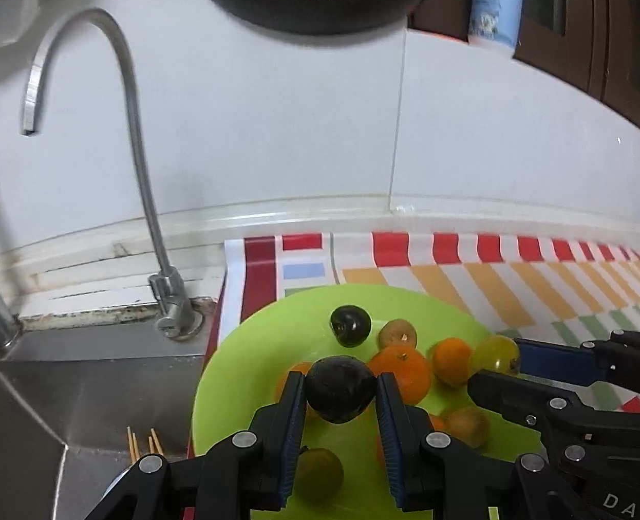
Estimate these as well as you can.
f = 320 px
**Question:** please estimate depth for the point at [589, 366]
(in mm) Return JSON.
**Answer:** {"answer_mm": 100}

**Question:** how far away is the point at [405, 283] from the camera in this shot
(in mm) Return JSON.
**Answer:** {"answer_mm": 305}

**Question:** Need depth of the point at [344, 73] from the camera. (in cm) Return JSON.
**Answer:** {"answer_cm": 26.4}

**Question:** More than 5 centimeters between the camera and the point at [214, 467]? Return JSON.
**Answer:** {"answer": true}

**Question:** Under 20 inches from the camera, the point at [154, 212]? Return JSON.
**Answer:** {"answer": true}

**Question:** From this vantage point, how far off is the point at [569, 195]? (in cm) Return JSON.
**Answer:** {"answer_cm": 36.3}

